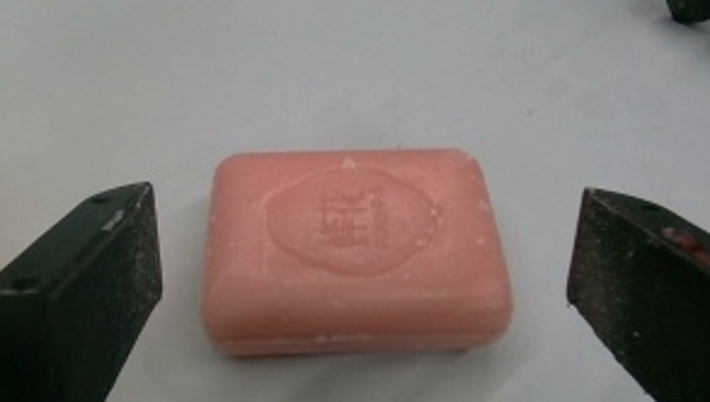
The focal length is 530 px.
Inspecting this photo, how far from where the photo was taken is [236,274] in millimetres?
125

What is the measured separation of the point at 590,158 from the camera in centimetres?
19.0

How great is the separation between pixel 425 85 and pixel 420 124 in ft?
0.067

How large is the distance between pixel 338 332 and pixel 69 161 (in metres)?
0.113

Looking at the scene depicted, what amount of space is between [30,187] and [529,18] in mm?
208

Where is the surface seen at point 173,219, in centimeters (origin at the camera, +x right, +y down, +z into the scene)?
(-5.8, 0.6, 16.3)

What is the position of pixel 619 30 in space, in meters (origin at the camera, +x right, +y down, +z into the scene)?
(0.112, -0.073, 0.231)

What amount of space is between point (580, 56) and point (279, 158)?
0.143 metres

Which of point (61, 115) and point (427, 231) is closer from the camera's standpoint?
point (427, 231)

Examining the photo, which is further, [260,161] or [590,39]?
[590,39]

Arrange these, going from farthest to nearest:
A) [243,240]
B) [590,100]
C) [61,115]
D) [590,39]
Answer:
[590,39]
[590,100]
[61,115]
[243,240]

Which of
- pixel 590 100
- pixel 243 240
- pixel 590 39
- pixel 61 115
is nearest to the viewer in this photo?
pixel 243 240

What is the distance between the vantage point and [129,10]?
0.218 metres

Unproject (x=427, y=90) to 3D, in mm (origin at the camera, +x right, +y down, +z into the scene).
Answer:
(27, -42, 203)

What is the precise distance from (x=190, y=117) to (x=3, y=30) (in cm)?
9.8

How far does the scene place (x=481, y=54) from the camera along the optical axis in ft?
0.710

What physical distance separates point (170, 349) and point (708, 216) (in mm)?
173

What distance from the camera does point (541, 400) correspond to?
14.2 cm

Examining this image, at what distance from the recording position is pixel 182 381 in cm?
13.6

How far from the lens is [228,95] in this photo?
194 mm

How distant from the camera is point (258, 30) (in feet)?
0.708

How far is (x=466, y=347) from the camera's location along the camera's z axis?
140mm
